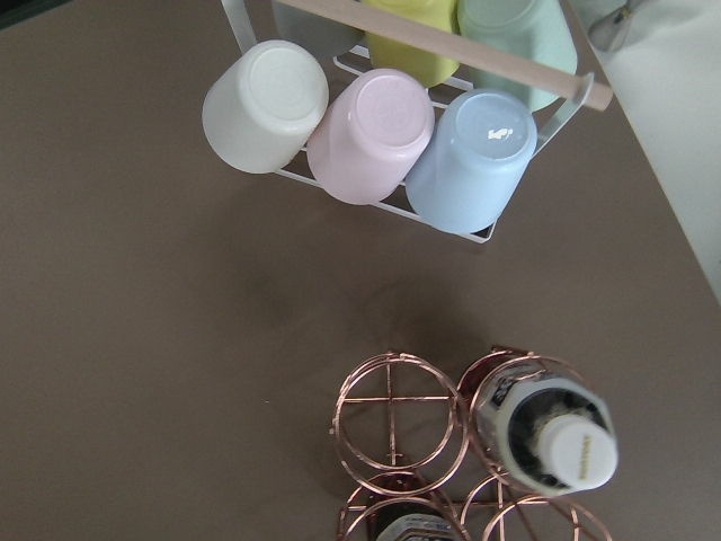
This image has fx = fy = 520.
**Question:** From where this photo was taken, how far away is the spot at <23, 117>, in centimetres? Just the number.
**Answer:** 48.1

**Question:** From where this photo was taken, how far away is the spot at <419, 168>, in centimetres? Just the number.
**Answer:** 32.5

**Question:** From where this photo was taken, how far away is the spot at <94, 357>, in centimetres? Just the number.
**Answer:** 46.3

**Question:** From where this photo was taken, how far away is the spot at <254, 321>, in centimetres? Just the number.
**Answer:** 46.8

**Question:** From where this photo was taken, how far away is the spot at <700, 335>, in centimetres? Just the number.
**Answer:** 47.5

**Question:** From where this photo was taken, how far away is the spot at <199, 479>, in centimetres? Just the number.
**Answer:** 45.6

